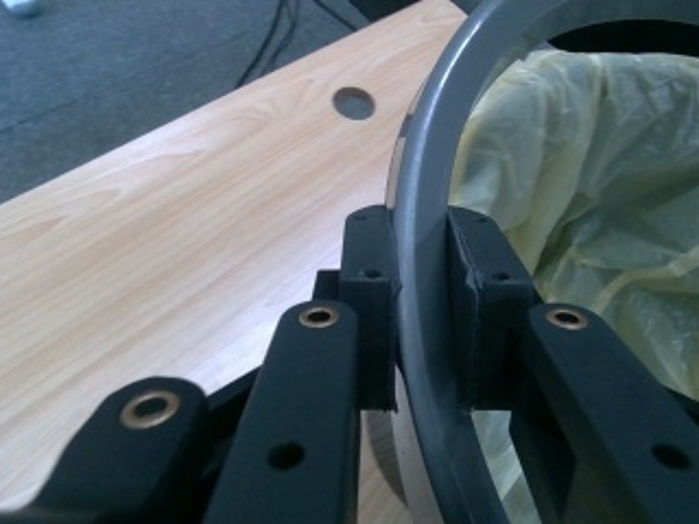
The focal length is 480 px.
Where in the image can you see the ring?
(422, 219)

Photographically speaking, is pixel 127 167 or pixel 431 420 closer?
pixel 431 420

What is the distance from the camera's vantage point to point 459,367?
0.271 feet

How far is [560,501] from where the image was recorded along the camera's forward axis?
6.4 cm

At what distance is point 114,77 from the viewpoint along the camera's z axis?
4.243 feet

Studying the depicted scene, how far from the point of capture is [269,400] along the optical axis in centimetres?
5.9

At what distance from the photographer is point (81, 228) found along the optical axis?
1.393ft

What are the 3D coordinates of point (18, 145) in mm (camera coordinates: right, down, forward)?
(-765, -272, 1162)

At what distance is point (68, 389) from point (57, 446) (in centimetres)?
4.0

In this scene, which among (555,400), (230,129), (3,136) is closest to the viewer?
(555,400)

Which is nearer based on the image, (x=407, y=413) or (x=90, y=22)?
(x=407, y=413)

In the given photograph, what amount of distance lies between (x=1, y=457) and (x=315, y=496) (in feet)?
1.289

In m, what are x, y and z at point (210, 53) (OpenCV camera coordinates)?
(-0.393, -0.597, 1.388)

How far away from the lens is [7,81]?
1.233 m

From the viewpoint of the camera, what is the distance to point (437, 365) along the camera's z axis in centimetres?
8.1

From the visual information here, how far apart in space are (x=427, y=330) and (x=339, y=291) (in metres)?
0.017

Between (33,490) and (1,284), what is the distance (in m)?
0.160

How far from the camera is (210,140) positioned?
48.4 cm
